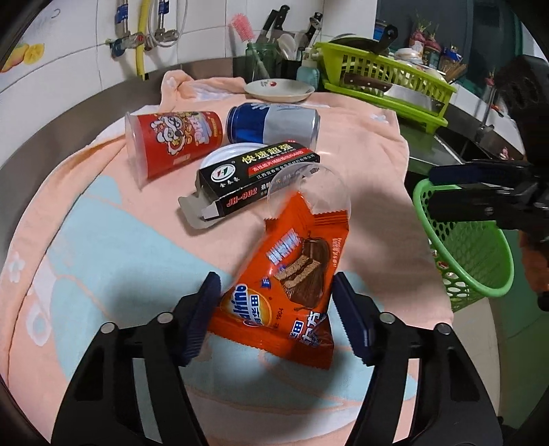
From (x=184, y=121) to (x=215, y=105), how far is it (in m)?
0.260

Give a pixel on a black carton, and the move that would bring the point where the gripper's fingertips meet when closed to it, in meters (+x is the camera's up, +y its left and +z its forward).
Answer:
[261, 172], offset (0.076, 0.012, 0.044)

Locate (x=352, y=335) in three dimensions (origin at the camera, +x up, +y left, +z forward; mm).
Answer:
(-48, -32, 76)

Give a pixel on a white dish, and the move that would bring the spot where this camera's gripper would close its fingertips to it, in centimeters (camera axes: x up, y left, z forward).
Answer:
(278, 90), offset (40.5, -0.6, 38.5)

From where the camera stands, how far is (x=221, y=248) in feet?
0.535

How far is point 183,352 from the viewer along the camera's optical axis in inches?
2.37

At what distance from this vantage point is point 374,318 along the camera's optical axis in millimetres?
73

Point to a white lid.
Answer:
(223, 154)

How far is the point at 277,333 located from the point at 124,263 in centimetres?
13.8

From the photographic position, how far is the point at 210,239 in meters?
0.168

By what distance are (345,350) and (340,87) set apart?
0.540 meters

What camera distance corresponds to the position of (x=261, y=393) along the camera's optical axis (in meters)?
0.093

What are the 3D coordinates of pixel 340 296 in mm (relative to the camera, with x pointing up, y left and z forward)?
(-37, -32, 98)

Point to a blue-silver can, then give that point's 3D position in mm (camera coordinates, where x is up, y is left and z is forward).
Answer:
(275, 122), at (115, 1, 226)

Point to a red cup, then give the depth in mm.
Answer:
[172, 137], 194 mm

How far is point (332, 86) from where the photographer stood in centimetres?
43.6

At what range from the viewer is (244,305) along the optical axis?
0.103 meters

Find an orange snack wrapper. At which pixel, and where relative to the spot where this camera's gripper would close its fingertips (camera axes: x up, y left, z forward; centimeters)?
[288,285], offset (0.1, -0.7, -2.0)

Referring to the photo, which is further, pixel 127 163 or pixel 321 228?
pixel 127 163

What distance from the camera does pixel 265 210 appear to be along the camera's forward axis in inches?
7.67

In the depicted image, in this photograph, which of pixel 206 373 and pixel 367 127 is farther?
pixel 367 127

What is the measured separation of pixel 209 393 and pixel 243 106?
0.285 m
